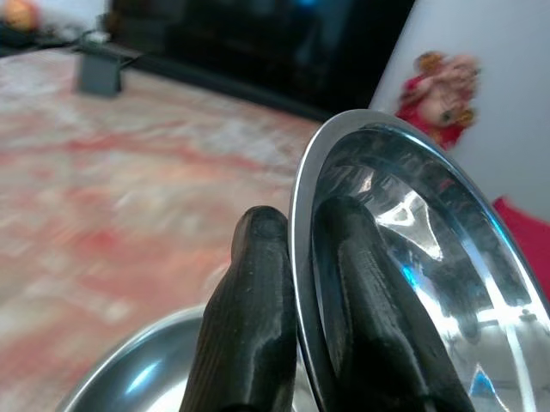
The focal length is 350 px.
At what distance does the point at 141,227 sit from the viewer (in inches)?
13.23

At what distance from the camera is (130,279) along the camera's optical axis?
0.280 m

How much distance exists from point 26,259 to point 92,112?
1.079 feet

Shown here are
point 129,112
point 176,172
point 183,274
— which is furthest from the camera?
point 129,112

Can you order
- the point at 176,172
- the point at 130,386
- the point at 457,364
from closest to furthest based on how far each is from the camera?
the point at 457,364, the point at 130,386, the point at 176,172

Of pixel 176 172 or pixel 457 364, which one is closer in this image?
pixel 457 364

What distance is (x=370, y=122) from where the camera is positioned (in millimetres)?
130

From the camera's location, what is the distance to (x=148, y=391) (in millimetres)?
187

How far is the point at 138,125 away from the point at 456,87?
1.187 meters

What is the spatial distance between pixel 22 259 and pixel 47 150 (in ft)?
0.611

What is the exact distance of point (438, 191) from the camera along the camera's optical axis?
16.2cm

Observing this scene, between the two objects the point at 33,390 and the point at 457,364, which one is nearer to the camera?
the point at 457,364

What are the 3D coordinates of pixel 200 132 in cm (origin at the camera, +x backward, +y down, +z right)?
(-58.2, -12.4, -12.7)

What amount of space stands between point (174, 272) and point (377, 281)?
26.4 cm

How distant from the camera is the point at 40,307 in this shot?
9.34 inches

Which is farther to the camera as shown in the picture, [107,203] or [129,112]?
[129,112]

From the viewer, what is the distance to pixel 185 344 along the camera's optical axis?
21.1cm

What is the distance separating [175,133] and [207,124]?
94mm

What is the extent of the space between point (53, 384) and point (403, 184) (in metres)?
0.220

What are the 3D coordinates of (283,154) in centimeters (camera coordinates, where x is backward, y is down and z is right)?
(-61.2, -9.1, 1.1)

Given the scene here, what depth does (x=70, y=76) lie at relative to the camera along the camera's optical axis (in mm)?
629

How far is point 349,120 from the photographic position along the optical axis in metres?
0.120

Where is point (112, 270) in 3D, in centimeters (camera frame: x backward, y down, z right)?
(-28.2, 5.2, -13.3)
